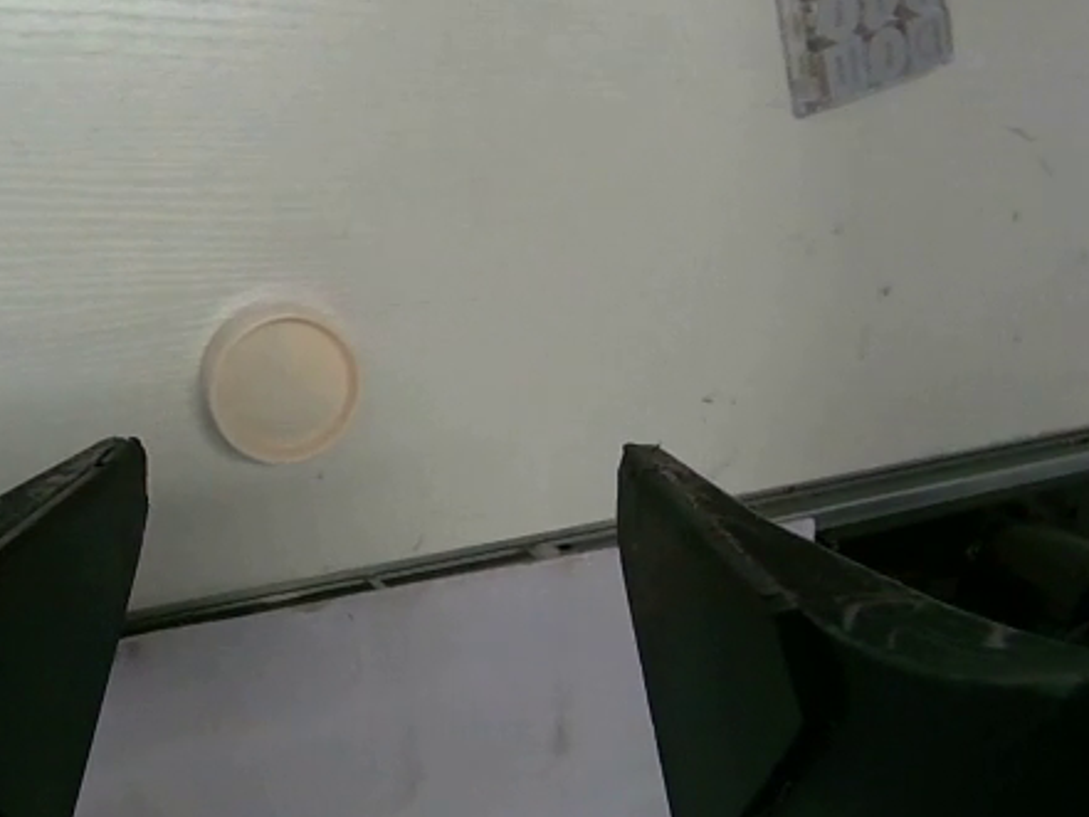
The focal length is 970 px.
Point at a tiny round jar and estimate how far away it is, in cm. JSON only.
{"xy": [282, 383], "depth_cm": 30.4}
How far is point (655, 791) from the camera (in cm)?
40.9
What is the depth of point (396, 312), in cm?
32.6
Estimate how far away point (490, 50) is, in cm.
31.9
